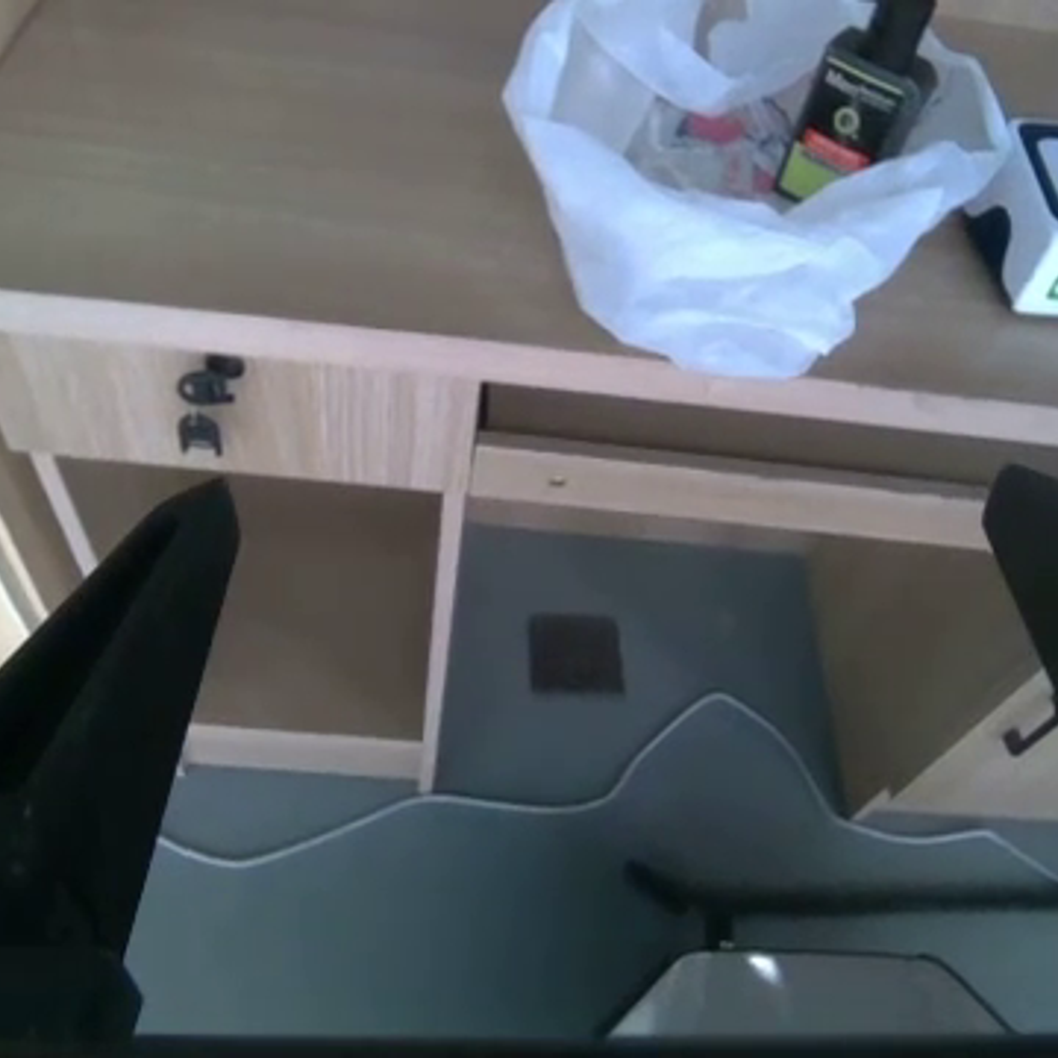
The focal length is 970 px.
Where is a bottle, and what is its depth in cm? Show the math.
Pixel: (874, 89)
Opposite edges: (817, 82), (912, 121)
Size in pixels = √((912 - 817)² + (121 - 82)²) = 103 px
Actual size ≈ 6.0 cm
Distance from the camera = focal length · actual size / size in pixels = 970 · 6.0 / 103 = 56.5 cm
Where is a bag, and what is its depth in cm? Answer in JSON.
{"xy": [724, 280], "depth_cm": 48.4}
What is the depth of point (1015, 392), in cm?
54.8
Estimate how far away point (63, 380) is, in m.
0.547
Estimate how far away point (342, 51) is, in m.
0.662
